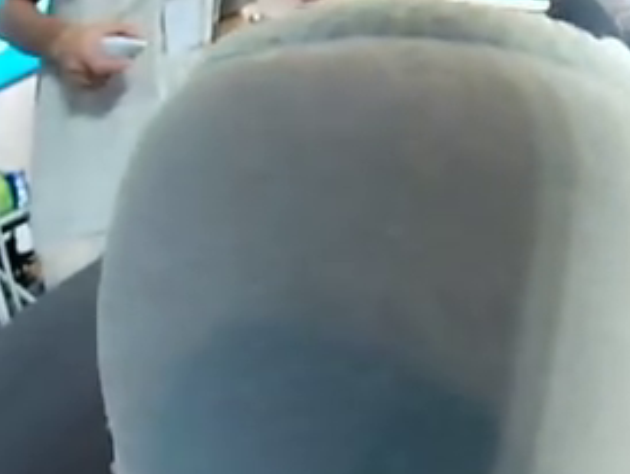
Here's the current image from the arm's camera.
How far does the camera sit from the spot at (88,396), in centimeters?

Approximately 22.8 cm.

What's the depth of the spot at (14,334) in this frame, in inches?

About 13.1 in from the camera.

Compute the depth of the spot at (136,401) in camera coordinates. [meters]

The depth is 0.042 m.

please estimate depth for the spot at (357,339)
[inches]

It's about 1.4 in away.

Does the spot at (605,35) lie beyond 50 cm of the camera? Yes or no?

yes

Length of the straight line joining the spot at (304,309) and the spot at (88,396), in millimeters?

Roughly 238 mm in a straight line.

